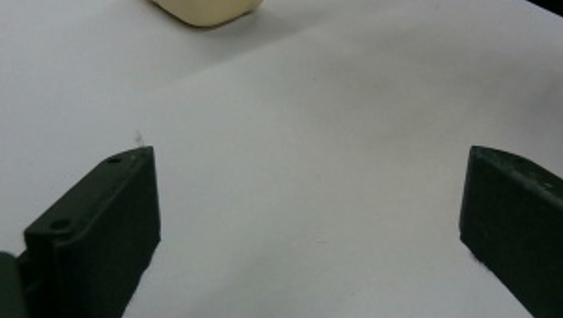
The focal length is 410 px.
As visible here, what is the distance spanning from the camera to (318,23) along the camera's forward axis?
0.345 m

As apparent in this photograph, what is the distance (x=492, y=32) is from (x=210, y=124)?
0.335 m

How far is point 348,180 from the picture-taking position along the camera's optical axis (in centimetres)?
22.8

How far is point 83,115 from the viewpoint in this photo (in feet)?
0.710

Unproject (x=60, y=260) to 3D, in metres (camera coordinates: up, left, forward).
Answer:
(-0.016, 0.034, 0.063)

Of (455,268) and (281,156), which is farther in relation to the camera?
(281,156)

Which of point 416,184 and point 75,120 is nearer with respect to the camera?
point 75,120

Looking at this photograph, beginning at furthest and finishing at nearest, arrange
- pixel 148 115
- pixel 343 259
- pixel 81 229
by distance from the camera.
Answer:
1. pixel 148 115
2. pixel 343 259
3. pixel 81 229

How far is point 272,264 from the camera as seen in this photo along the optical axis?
0.183 meters

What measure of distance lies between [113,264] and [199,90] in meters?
0.189

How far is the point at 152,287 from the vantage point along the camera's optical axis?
16.4 cm

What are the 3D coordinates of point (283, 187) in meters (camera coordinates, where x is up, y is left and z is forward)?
(-0.015, -0.001, 0.214)

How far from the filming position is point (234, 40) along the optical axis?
0.298 metres

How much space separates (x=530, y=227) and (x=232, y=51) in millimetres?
246

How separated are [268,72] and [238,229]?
0.130 metres

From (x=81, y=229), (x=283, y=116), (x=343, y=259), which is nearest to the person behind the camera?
(x=81, y=229)

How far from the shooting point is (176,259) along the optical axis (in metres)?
0.174

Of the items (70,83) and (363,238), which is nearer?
(363,238)

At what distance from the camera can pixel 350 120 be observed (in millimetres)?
265

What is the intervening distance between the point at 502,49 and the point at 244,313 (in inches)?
14.28

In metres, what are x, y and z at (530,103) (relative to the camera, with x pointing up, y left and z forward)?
(0.045, -0.204, 0.331)

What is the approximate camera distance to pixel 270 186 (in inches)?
8.39

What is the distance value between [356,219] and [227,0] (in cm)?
17.8
